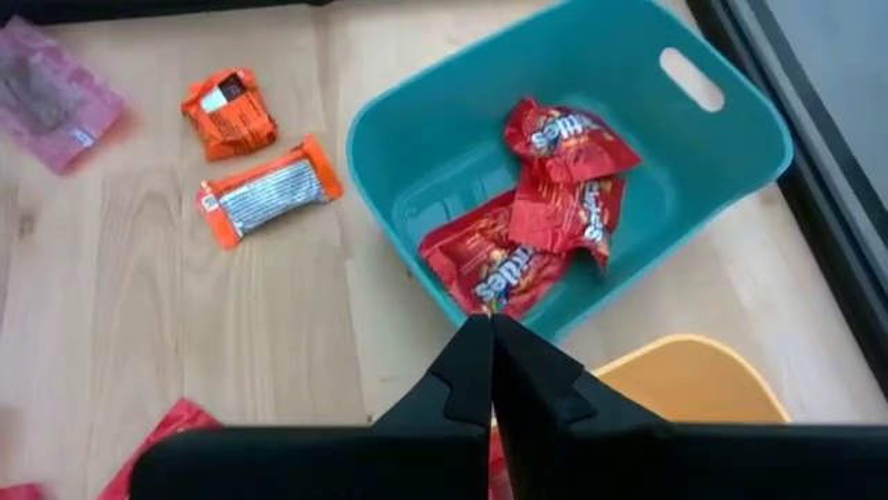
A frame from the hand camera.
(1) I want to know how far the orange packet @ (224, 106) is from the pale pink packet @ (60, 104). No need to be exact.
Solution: 107 mm
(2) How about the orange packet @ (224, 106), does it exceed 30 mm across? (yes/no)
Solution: Yes
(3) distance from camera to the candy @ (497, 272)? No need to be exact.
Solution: 257 mm
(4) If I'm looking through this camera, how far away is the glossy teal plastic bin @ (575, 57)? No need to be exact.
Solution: 289 mm
